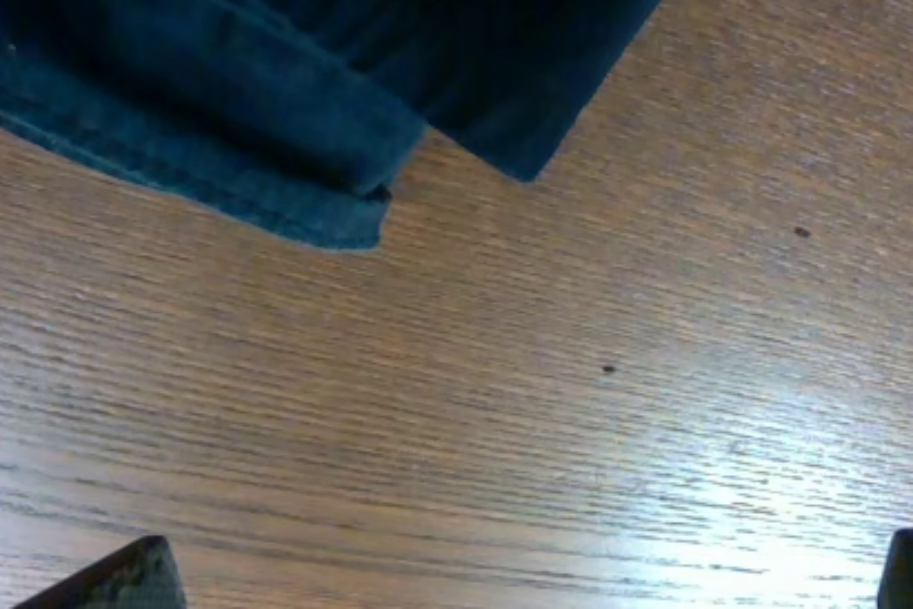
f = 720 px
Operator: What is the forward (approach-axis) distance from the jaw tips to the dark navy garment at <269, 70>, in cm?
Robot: 3.6 centimeters
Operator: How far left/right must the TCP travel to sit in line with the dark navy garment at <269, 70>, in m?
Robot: left 0.037 meters
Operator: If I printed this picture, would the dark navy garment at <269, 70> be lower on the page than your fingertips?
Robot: no
